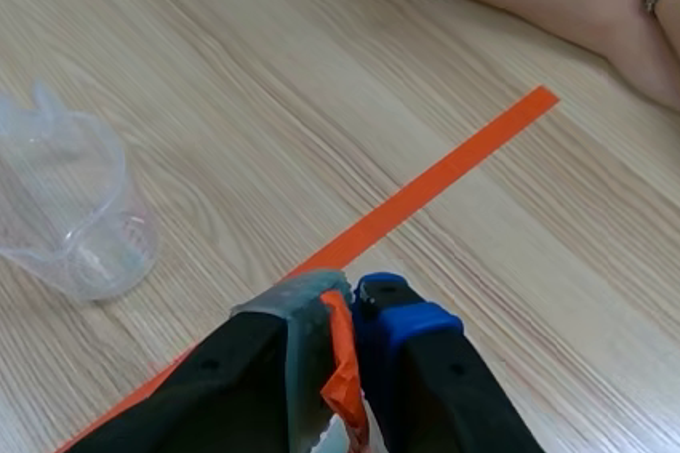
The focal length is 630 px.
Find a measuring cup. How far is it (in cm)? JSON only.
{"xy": [45, 197], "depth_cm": 40.1}
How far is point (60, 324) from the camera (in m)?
0.398
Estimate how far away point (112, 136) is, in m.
0.356
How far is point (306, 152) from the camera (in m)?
0.448
